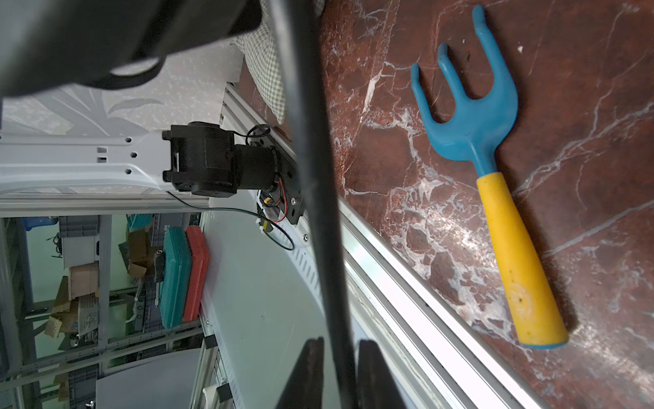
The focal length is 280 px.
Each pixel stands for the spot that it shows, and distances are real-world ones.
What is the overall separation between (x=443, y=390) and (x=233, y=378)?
1.714 ft

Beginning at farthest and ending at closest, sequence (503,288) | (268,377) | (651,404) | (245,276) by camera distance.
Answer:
(245,276), (268,377), (503,288), (651,404)

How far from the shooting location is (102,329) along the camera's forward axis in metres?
2.304

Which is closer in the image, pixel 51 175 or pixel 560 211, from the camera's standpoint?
pixel 560 211

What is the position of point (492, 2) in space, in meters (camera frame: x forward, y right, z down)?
(0.197, 0.122, -0.140)

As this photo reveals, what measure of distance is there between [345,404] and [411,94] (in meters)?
0.242

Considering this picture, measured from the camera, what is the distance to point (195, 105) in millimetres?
650

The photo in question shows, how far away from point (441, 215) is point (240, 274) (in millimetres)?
461

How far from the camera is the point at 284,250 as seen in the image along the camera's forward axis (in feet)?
1.459

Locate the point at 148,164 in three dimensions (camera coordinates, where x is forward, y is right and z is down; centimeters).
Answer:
(33.2, -20.3, -4.4)

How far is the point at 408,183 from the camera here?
26.1 centimetres

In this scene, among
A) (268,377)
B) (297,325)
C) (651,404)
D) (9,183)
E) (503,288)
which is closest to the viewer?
(651,404)

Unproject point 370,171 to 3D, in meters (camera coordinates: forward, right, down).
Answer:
(0.298, 0.047, -0.034)

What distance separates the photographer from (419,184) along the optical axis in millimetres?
250

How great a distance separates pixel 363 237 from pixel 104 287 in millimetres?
2458

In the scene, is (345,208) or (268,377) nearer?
(345,208)

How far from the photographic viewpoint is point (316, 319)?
37.7 cm

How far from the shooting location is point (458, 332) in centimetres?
22.6

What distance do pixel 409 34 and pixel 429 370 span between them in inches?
11.09

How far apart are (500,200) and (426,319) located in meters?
0.118

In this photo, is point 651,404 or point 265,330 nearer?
point 651,404

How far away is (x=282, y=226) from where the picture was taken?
443mm

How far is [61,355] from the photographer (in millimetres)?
2351
